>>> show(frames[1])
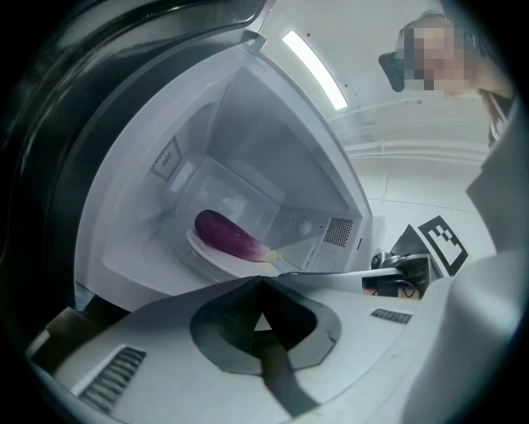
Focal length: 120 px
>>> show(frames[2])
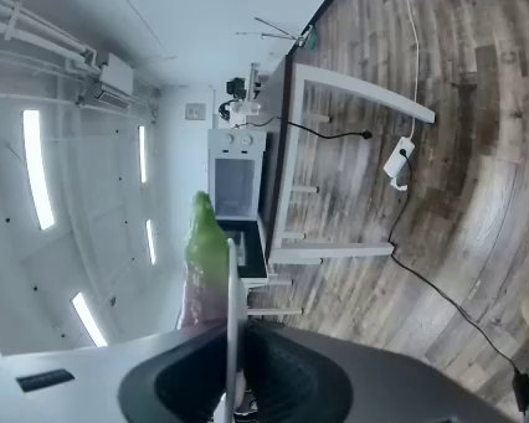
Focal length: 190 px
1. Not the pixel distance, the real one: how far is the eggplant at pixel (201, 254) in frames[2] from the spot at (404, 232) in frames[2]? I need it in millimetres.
1153
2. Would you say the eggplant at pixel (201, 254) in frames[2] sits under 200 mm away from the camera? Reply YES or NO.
YES
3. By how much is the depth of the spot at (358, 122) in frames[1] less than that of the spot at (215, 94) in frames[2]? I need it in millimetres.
2465
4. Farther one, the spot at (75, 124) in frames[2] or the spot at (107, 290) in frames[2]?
spot at (107, 290) in frames[2]
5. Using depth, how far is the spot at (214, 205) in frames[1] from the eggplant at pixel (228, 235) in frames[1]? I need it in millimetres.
189
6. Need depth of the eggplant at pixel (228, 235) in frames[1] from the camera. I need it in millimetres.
164
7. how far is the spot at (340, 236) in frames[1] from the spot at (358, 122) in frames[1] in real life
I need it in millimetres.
2956
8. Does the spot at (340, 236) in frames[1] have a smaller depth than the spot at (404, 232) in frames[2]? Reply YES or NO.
YES
